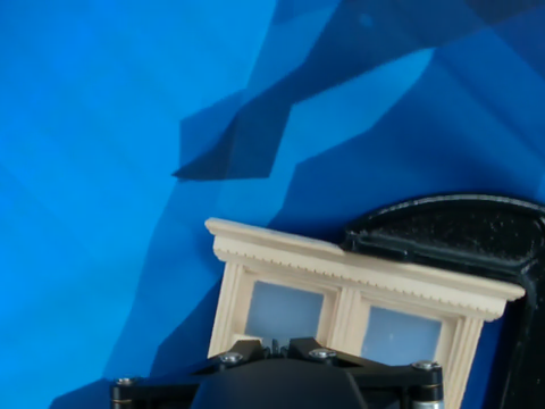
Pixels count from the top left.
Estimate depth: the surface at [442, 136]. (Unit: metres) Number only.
0.271

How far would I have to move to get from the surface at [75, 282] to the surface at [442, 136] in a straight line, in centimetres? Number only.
21.9

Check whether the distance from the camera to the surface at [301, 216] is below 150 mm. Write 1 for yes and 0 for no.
0

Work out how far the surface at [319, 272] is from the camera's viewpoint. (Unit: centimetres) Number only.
27.2

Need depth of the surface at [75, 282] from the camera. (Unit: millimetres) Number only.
296

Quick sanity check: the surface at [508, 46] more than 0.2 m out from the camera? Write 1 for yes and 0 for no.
1

